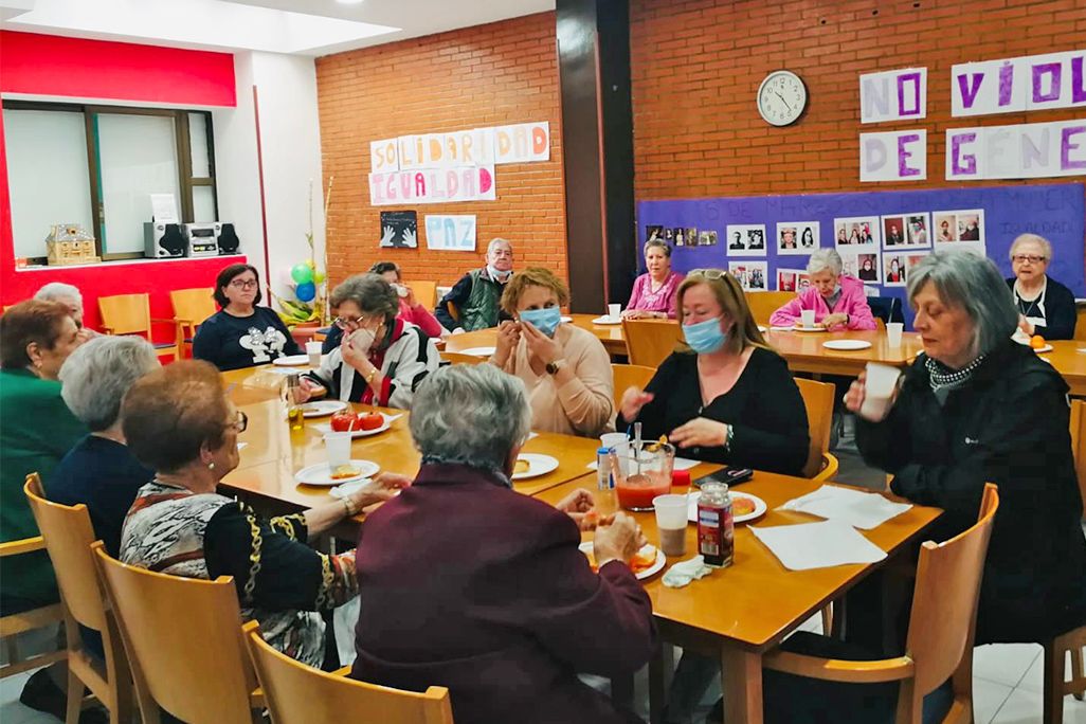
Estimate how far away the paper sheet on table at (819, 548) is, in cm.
213.5
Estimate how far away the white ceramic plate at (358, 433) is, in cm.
350.5
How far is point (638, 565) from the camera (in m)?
2.061
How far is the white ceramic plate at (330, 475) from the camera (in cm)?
288.3
